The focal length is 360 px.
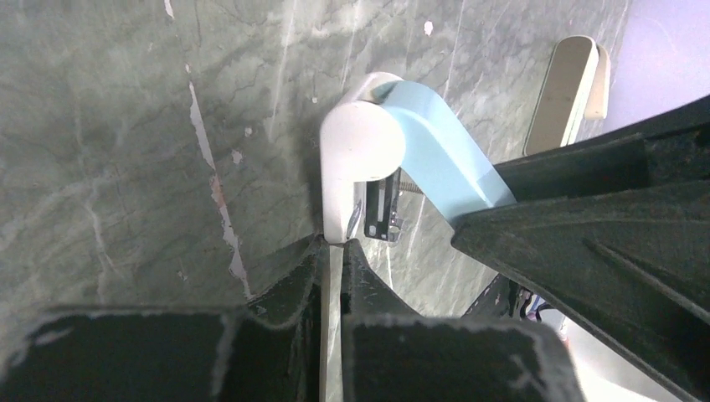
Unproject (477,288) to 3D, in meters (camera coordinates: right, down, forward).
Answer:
(0.108, 0.074, 0.314)

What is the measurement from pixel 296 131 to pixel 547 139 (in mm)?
243

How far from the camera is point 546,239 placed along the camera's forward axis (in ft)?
0.326

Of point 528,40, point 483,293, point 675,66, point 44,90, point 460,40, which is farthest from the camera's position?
point 675,66

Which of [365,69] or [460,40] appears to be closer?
[365,69]

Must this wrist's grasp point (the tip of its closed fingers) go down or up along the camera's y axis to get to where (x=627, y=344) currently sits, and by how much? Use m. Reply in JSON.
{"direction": "down", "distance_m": 0.022}

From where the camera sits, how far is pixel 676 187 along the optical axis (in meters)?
0.082

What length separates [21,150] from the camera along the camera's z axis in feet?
0.251

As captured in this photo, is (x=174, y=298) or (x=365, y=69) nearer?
(x=174, y=298)

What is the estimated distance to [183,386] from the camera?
1.18 inches

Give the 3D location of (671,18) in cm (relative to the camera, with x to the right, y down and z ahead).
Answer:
(43.5, -25.3, 49.0)

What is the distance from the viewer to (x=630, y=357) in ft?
0.328

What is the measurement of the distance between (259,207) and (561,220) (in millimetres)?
93

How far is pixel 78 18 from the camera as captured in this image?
0.078 meters

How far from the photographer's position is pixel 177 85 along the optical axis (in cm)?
9.6

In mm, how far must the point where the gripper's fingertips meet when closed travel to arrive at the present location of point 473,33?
141

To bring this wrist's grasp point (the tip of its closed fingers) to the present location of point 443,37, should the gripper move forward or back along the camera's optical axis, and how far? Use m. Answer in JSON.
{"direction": "forward", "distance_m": 0.029}

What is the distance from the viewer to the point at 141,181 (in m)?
0.096

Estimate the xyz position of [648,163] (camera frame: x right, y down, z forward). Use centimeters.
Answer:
(8.8, -1.2, 10.7)

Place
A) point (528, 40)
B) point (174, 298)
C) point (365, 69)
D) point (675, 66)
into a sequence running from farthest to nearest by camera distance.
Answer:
point (675, 66), point (528, 40), point (365, 69), point (174, 298)

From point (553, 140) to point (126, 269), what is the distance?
11.87 inches

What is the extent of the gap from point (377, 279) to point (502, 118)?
0.671 ft

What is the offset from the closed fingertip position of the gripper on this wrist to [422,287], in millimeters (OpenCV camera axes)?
(50, 37, 85)

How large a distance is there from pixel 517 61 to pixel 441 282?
163 mm

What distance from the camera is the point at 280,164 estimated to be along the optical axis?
12.7cm

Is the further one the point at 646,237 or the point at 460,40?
the point at 460,40

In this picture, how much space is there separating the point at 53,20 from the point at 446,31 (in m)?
0.158
